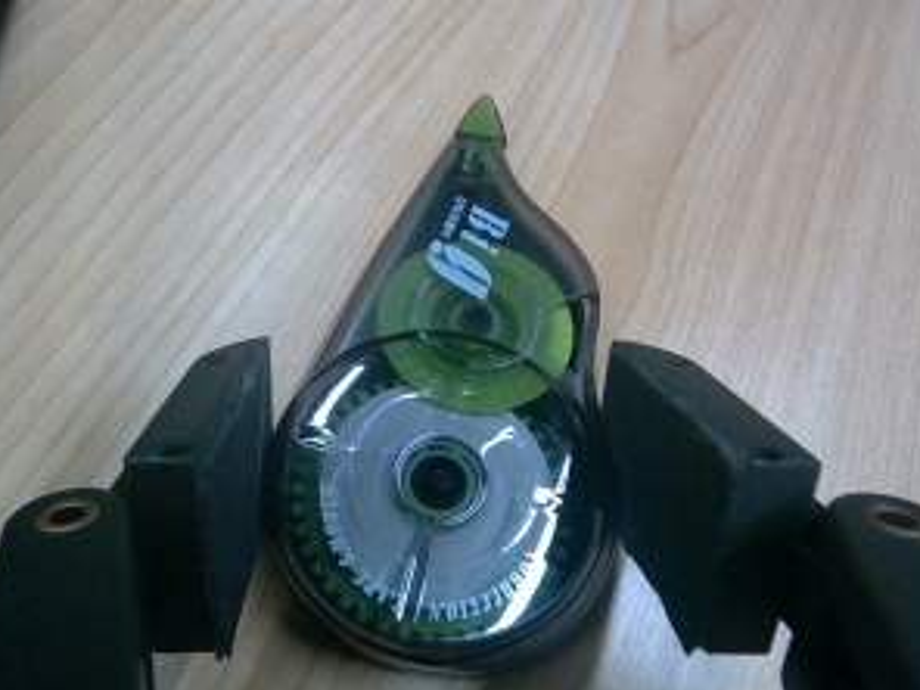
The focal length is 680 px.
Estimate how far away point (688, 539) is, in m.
0.07
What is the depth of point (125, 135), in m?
0.14
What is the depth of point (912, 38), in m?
0.16
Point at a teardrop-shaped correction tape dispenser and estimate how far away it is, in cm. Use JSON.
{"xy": [442, 511], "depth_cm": 8.4}
